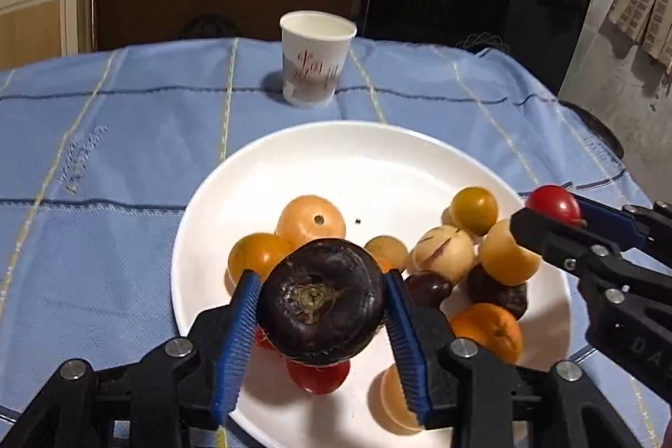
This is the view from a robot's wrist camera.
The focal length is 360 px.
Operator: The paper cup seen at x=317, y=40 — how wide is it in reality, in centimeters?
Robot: Maybe 5.8 centimeters.
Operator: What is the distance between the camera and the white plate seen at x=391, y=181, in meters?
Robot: 0.283 meters from the camera.
